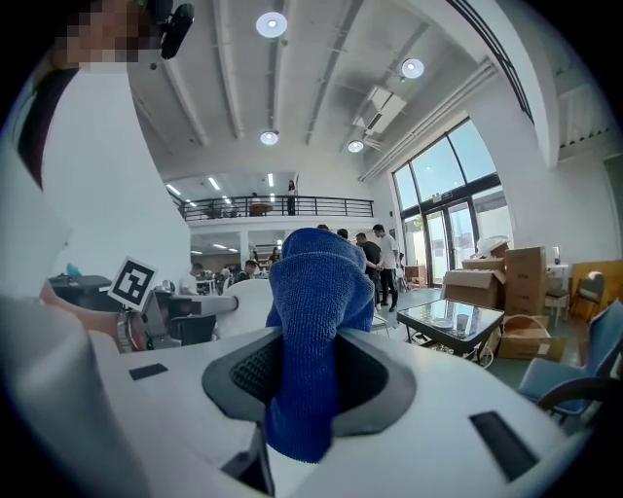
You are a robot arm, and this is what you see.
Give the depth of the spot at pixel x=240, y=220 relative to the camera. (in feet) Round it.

roughly 15 ft

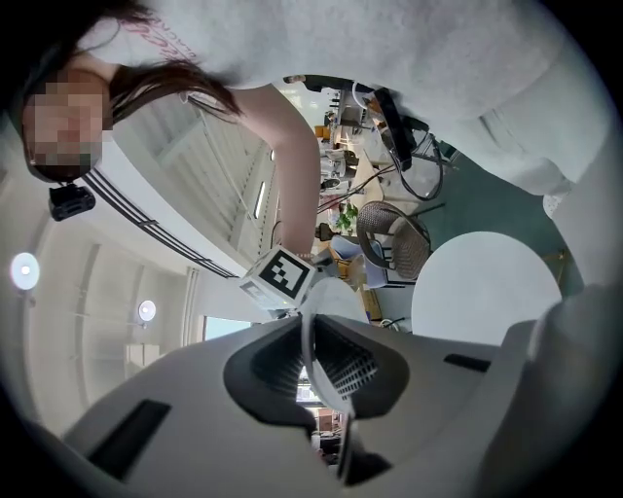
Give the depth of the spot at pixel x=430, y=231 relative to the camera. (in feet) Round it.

roughly 3 ft

